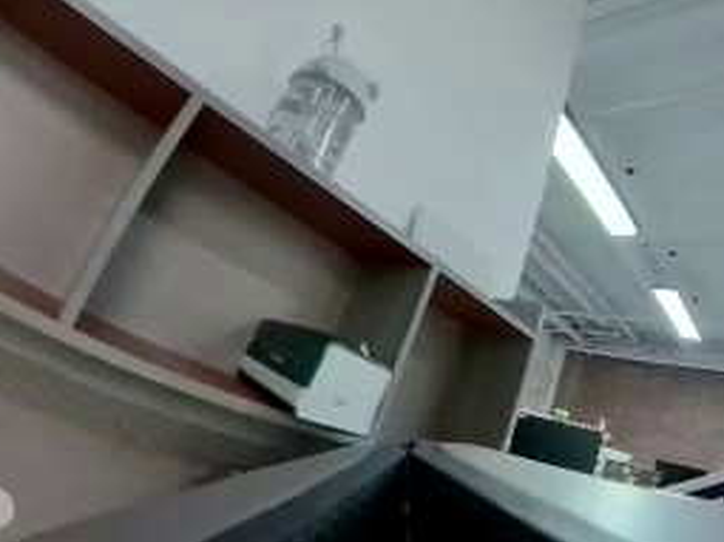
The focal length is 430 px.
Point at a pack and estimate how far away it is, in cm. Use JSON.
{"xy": [325, 364], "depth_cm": 36.4}
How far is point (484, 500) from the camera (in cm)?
8.1
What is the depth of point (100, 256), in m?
0.272
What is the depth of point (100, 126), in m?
0.377
